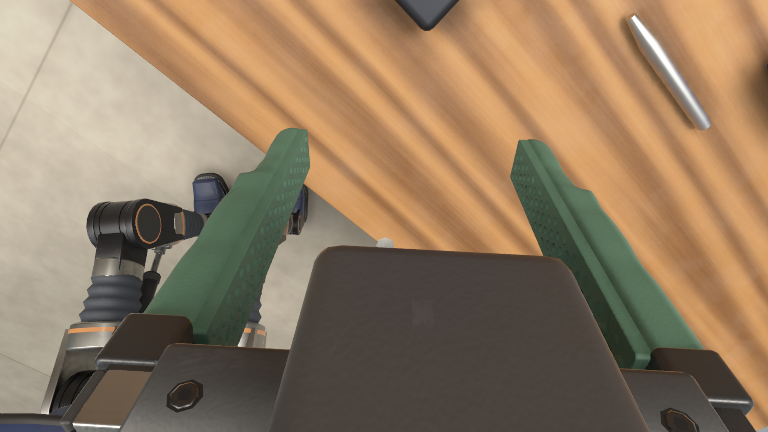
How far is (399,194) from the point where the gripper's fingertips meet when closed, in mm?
300

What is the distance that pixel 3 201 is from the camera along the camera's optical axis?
1388 millimetres

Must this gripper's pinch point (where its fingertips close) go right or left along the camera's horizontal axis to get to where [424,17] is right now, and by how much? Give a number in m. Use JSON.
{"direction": "right", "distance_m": 0.022}

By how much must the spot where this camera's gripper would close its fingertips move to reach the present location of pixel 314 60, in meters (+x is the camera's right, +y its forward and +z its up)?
(-0.076, 0.227, 0.121)

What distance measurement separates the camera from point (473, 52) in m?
0.39

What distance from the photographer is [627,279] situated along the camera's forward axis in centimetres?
9.5

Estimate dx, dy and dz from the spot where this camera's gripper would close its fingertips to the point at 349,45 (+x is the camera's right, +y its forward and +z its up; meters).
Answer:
(-0.043, 0.220, 0.132)

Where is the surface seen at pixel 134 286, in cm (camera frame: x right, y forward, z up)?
(-52.9, 88.8, -15.0)

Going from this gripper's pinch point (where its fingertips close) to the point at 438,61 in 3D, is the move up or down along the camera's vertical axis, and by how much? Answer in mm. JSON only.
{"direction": "up", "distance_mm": 120}

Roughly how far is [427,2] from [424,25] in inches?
0.67

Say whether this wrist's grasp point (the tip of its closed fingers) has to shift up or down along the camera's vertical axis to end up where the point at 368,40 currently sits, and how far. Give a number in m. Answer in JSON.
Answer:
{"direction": "up", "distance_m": 0.136}

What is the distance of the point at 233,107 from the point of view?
418 mm

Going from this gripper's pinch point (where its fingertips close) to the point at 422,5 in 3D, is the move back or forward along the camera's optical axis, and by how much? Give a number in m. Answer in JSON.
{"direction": "forward", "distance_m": 0.170}

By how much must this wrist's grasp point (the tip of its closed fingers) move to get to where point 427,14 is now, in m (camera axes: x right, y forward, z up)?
(0.025, 0.174, 0.139)

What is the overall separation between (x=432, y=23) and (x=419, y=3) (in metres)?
0.02

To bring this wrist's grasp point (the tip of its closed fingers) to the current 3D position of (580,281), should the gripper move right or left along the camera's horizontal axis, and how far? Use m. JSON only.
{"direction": "right", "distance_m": 0.037}

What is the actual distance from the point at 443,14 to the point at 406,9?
3.1 centimetres

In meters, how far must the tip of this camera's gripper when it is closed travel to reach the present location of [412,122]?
0.27

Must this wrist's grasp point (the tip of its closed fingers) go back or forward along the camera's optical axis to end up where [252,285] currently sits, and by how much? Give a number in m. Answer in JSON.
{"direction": "back", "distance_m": 0.063}

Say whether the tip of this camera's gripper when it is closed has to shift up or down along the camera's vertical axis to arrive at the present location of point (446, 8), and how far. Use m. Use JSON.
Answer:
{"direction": "up", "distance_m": 0.143}
